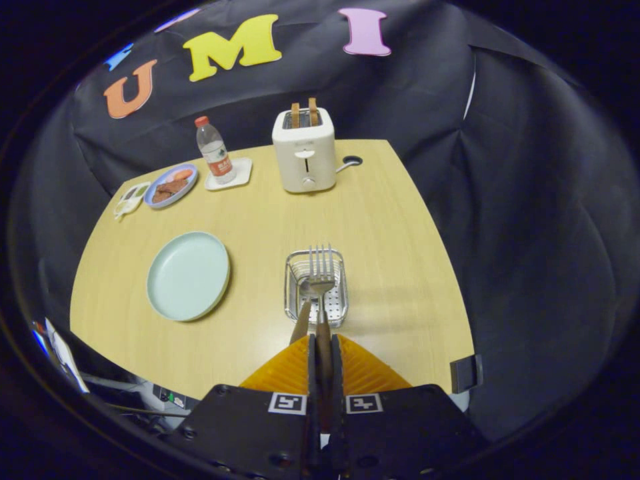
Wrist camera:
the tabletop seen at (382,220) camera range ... 43 cm
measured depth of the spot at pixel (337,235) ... 42 cm
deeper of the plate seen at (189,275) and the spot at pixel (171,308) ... the plate seen at (189,275)
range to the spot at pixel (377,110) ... 63 cm
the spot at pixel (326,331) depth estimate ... 14 cm
